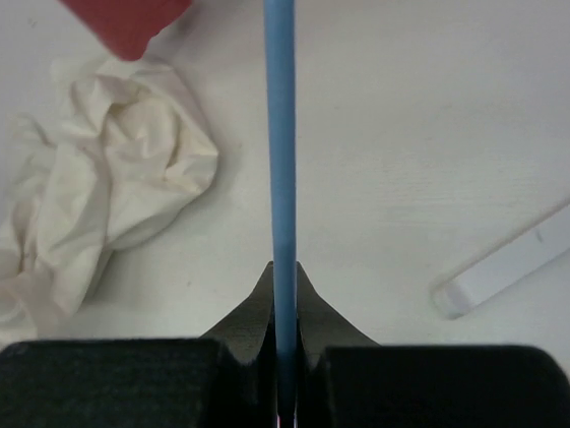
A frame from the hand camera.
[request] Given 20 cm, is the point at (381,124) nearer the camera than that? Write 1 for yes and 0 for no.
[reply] 0
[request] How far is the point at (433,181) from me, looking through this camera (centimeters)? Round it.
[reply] About 37 cm.
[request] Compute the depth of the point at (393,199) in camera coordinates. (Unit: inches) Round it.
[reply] About 15 in.
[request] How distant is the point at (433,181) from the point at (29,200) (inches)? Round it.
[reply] It's about 17 in.
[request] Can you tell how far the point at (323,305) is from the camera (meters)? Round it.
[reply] It's 0.10 m away.
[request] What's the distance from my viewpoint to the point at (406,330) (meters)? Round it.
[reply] It's about 0.36 m away.
